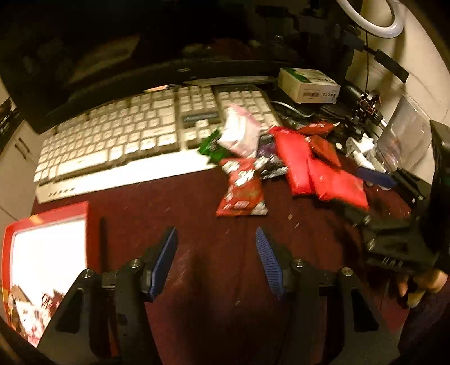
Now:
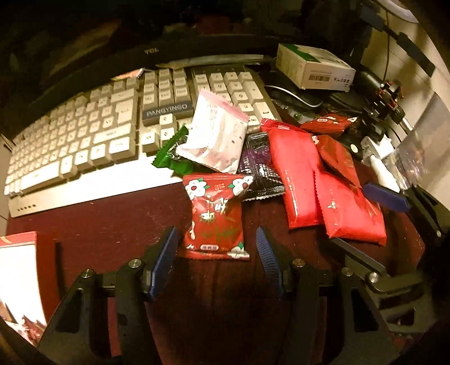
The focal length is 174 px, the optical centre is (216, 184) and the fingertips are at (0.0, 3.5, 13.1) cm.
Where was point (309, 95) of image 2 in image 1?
[304, 108]
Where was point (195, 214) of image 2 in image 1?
[231, 182]
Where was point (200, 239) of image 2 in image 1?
[235, 199]
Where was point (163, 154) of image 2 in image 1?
[205, 146]
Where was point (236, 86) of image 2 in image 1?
[250, 101]
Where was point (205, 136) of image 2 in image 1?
[236, 134]
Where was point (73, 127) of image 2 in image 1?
[118, 124]
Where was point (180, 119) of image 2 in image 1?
[211, 124]
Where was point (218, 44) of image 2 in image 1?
[234, 68]
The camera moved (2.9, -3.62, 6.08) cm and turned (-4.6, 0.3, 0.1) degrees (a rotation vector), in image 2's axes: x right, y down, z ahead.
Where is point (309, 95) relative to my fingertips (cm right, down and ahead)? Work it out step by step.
In image 1: (304, 108)
Lens distortion: too large to triangulate
Depth ≈ 18.9 cm
Right of the camera ≈ 12.7 cm
Down from the camera ≈ -12.0 cm
From the fingertips = (right, down, depth) - fingertips = (12.7, -12.0, 18.9) - (0.0, 3.5, 13.1) = (12.7, -15.5, 5.8) cm
Between the fingers? no
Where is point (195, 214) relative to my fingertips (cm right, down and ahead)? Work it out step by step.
In image 1: (231, 182)
Lens distortion: small
With the camera's turn undone = (231, 182) rotated by (4.6, -0.3, -0.1) degrees = (230, 168)
Parallax in y = 168 - 214 = -46 px
Pixels from centre = 168 - 184 = -16 px
Depth = (focal length × move down - pixels from centre × move ahead) / parallax = (174 × (-3.62) - (-16) × 6.08) / (-46) = (-629.88 - (-97.28)) / (-46) = -532.6 / (-46) = 11.6 cm
Right of the camera = (x - centre x) × depth / focal length = (195 - 216) × 11.6 / 174 = -1.4 cm
Down from the camera = (y - centre y) × depth / focal length = (214 - 184) × 11.6 / 174 = 2.0 cm
From the fingertips = (right, down, depth) - fingertips = (-1.4, 2.0, 11.6) - (0.0, 3.5, 13.1) = (-1.4, -1.5, -1.5) cm
Between the fingers? maybe
